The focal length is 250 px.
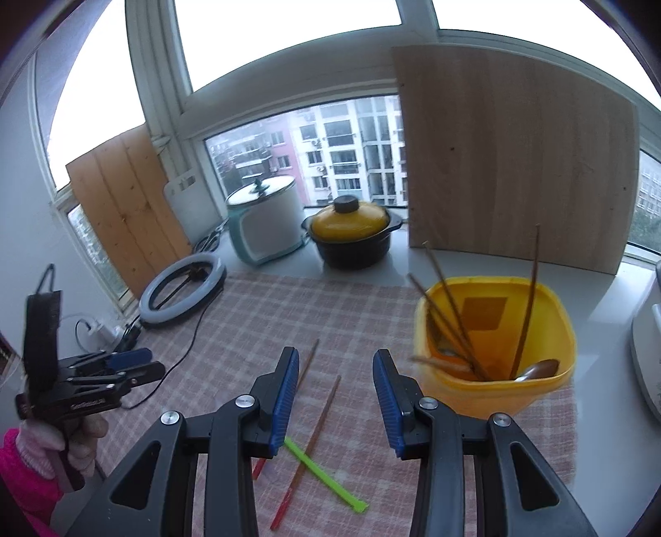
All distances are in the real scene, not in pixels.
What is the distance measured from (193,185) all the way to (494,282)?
0.809m

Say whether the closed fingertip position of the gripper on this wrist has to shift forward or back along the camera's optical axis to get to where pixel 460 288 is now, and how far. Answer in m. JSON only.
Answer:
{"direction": "forward", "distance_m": 0.093}

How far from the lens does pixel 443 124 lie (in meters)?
0.346

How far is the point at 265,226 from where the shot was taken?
0.511 m

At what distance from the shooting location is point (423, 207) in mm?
455

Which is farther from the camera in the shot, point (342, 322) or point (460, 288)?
point (342, 322)

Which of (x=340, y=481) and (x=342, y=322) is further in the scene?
(x=342, y=322)

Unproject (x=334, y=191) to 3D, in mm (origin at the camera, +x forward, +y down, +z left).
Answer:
(653, -258, -5)

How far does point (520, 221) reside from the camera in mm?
382

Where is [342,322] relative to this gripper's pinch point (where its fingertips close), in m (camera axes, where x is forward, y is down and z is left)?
(0.265, 0.019, -0.015)

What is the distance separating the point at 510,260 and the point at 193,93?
0.899m

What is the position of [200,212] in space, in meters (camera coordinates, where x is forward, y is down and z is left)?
(0.711, -0.240, 0.423)

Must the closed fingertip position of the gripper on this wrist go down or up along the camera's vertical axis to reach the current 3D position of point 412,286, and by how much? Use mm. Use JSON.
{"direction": "up", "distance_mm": 38}

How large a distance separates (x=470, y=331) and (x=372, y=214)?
286mm

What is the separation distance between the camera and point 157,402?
0.323m

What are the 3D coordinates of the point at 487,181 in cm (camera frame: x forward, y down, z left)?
(37.2, -19.3, -28.4)

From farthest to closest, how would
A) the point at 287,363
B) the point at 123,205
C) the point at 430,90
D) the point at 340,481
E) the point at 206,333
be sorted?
the point at 123,205 > the point at 206,333 > the point at 430,90 > the point at 340,481 > the point at 287,363

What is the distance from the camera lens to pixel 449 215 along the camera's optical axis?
441 millimetres

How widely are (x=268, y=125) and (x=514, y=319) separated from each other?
2.265 ft

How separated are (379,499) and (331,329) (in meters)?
0.255

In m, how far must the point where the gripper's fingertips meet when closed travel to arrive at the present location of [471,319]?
0.187

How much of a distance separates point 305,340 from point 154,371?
0.755ft

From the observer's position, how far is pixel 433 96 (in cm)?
32.2

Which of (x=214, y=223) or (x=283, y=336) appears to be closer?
(x=283, y=336)

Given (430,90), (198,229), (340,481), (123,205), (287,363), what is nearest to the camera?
(287,363)

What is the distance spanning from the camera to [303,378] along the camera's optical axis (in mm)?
331

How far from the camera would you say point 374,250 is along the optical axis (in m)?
0.456
